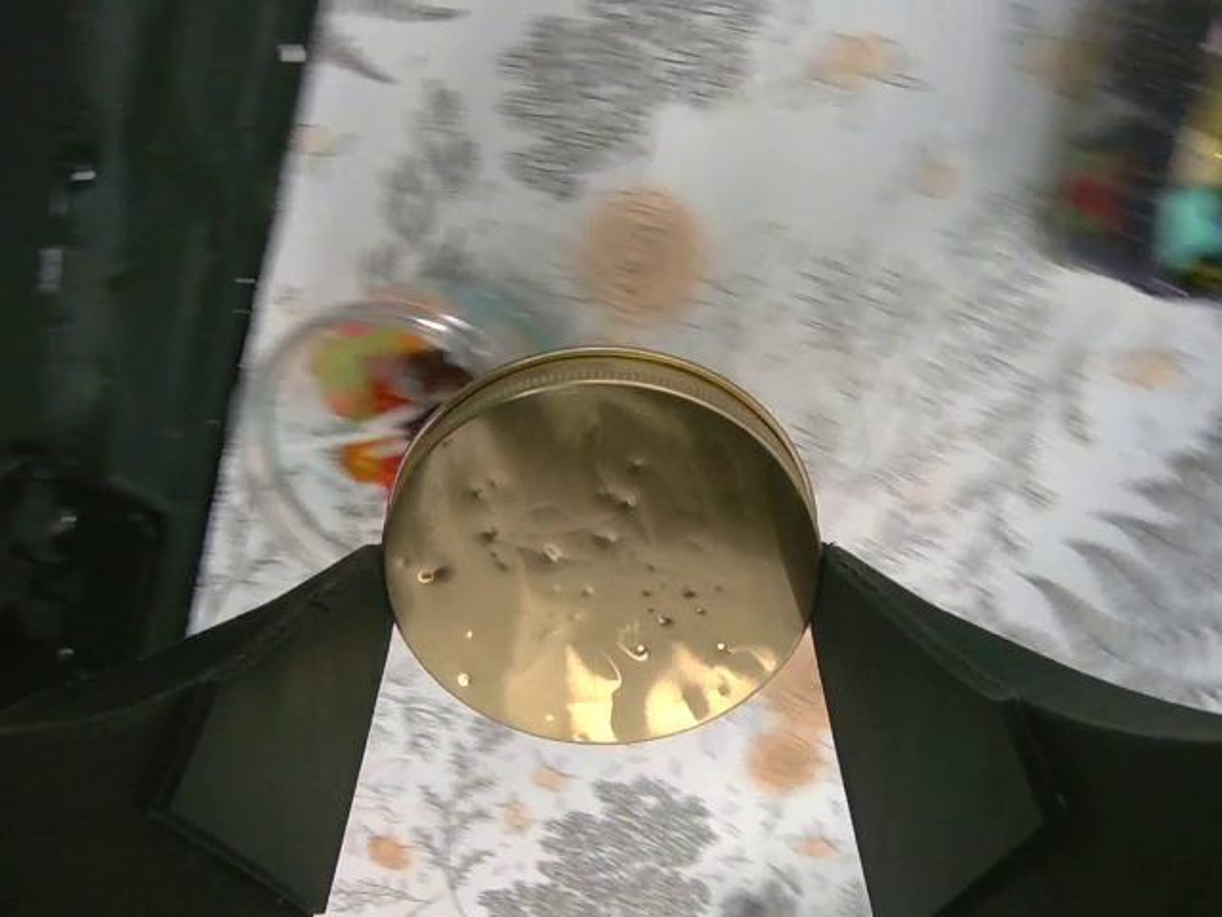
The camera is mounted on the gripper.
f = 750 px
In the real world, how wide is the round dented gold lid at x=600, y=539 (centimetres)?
8
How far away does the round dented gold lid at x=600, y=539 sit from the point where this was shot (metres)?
0.13
